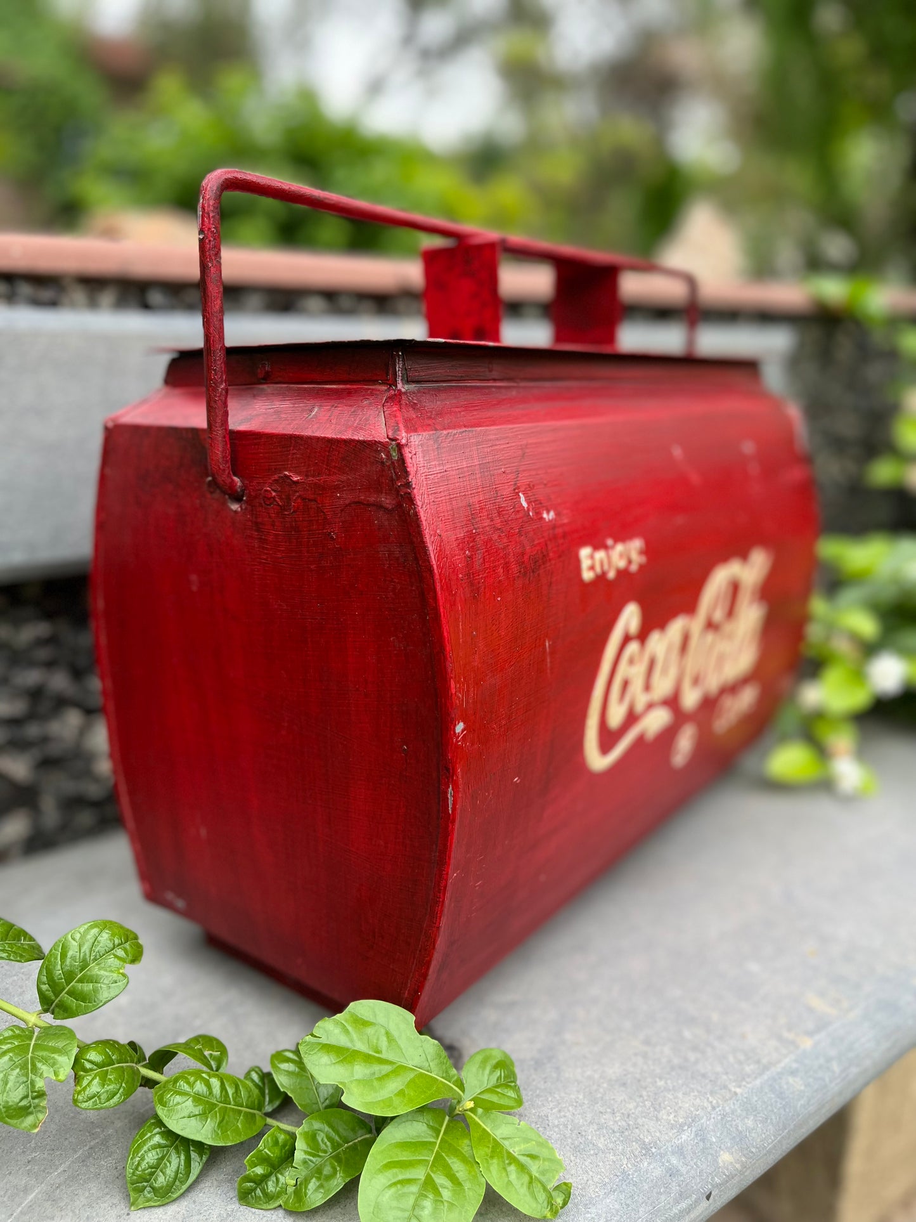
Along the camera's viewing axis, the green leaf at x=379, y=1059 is 0.568 meters out.
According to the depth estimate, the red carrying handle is 0.720 meters from the camera.
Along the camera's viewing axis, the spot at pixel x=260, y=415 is 0.607 meters out.
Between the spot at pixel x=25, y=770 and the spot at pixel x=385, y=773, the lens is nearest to the spot at pixel x=385, y=773.
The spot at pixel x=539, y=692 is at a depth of 0.627 meters.
